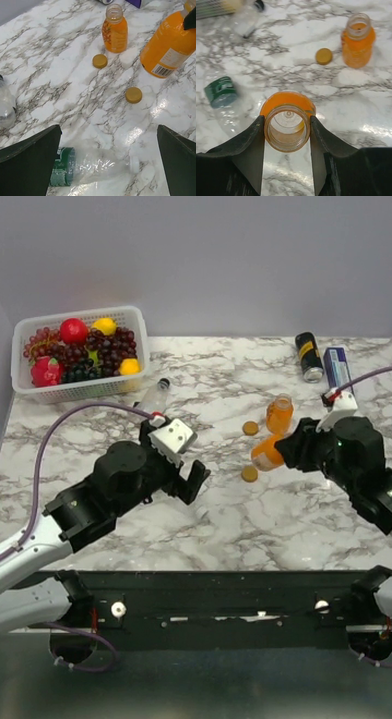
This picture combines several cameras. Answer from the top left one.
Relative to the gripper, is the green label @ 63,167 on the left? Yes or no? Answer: Yes.
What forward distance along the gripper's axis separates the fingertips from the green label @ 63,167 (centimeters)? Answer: Roughly 3.4 centimeters.
